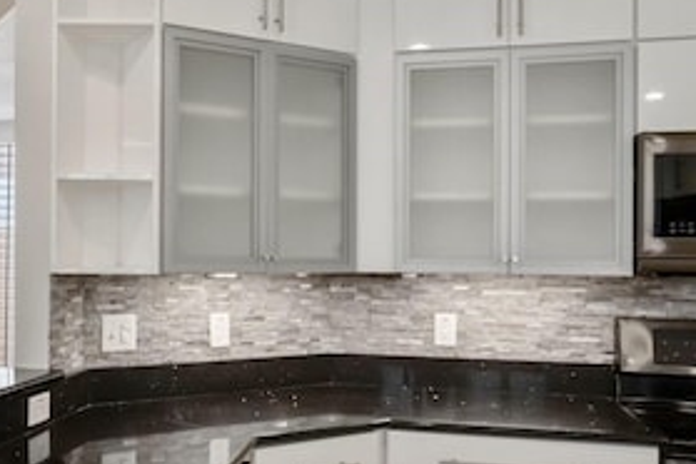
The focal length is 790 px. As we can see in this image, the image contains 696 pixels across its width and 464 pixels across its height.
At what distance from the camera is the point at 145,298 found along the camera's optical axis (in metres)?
2.69

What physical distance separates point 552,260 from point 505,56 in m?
0.73

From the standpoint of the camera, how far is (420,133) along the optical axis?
297 cm

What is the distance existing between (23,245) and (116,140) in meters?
0.46

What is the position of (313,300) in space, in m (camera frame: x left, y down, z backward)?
(0.15, 0.27, -3.12)

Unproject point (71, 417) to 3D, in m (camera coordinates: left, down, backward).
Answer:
(0.88, 0.59, -2.37)

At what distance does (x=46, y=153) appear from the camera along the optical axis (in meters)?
2.38

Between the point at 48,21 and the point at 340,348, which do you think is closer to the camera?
the point at 48,21

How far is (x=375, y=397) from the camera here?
288 centimetres

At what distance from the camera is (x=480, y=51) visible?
294 centimetres

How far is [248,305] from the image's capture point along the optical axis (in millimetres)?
2950

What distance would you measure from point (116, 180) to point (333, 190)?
0.82 meters

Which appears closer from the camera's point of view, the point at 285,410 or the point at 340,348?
the point at 285,410

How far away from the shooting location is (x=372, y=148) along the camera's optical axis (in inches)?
117

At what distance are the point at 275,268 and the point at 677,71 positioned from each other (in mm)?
1473

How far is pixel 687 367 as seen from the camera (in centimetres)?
290

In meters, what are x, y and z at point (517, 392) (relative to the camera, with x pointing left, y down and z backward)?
(-0.60, 0.59, -3.01)

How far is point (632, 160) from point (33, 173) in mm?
1974

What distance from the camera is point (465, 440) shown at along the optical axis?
251 cm

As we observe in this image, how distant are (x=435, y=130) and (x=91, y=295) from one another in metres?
1.37
